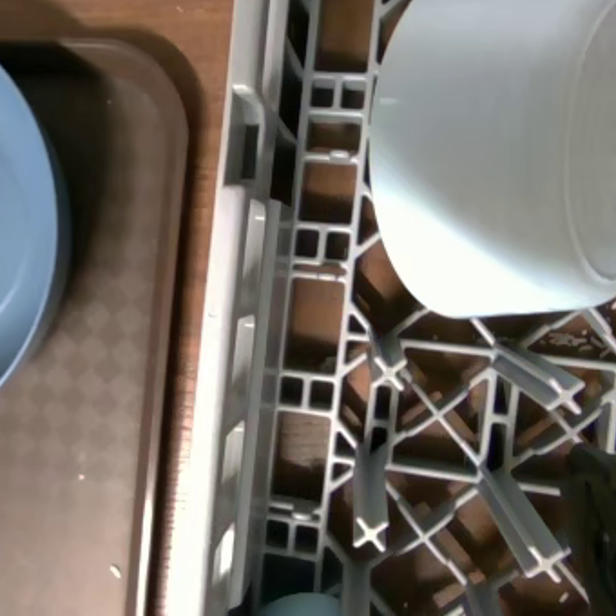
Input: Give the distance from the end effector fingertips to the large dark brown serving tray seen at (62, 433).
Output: approx. 234 millimetres
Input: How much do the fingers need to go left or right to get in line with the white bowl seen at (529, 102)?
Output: right by 68 millimetres
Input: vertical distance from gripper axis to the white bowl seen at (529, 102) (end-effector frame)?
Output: up by 52 millimetres
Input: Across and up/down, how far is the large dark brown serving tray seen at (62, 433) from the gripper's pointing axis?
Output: left by 103 millimetres; down by 123 millimetres
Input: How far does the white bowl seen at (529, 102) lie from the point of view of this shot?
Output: approx. 150 millimetres
